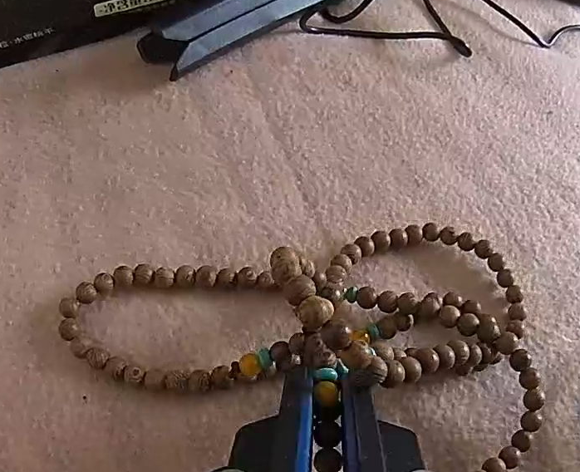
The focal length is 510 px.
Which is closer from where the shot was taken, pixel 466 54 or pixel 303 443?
pixel 303 443

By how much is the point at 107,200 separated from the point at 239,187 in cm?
4.7

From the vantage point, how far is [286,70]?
0.219 m

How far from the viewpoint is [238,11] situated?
0.692ft

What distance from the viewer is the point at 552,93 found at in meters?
0.233

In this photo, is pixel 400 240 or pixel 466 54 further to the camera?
pixel 466 54

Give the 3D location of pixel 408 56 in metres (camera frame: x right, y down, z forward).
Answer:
(0.057, -0.088, 0.235)

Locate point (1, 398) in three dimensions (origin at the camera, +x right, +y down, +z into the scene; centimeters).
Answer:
(-8.7, 4.7, 13.0)

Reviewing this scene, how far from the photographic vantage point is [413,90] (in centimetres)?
22.1

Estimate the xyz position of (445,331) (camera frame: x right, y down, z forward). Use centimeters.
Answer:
(4.9, 3.0, 15.4)

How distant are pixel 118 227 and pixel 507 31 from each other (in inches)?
9.34

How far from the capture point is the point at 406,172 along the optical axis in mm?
192

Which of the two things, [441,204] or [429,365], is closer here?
[429,365]

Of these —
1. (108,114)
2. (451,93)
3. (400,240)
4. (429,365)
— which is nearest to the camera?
(429,365)

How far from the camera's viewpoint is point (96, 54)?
0.218m

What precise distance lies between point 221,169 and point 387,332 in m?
0.083

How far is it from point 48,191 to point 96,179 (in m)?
0.019

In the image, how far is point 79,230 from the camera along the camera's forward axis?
165 mm

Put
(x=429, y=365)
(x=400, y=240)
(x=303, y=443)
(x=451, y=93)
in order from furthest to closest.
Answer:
(x=451, y=93) → (x=400, y=240) → (x=429, y=365) → (x=303, y=443)

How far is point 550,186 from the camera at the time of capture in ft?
0.641

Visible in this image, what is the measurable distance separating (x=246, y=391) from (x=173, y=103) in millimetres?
122

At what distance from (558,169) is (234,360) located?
16.0cm

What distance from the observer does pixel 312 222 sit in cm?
17.4
